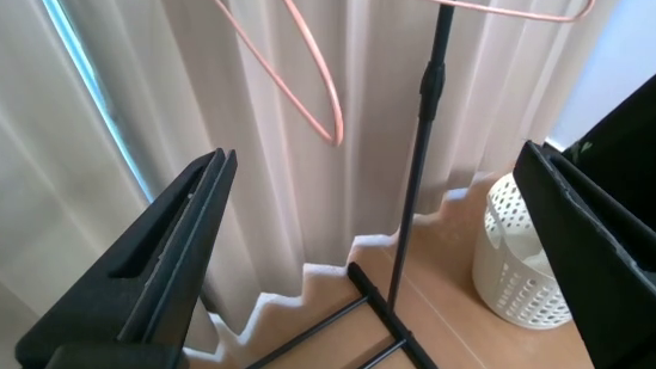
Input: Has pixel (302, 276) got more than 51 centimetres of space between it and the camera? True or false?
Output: true
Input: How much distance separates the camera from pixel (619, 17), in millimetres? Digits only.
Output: 1134
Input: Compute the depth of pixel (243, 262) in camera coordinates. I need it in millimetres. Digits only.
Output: 1019
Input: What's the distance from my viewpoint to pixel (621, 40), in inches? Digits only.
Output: 45.4
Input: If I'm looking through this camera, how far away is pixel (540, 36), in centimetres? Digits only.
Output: 106.5
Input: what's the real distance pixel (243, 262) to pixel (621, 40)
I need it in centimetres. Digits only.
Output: 131.6
